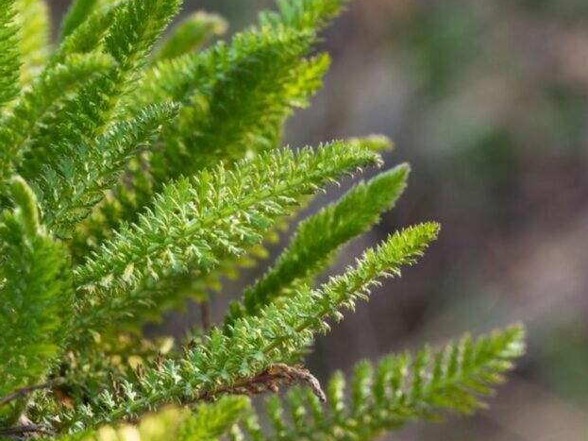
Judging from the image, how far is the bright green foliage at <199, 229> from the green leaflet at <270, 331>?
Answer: 1.9 cm
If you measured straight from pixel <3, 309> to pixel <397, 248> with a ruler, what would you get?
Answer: 6.0 cm
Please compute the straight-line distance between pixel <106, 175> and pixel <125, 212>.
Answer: 2.3 cm
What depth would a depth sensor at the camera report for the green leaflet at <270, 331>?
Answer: 22.9 cm
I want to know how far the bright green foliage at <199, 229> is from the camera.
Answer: 23.1 cm
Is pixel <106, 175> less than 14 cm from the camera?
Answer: no
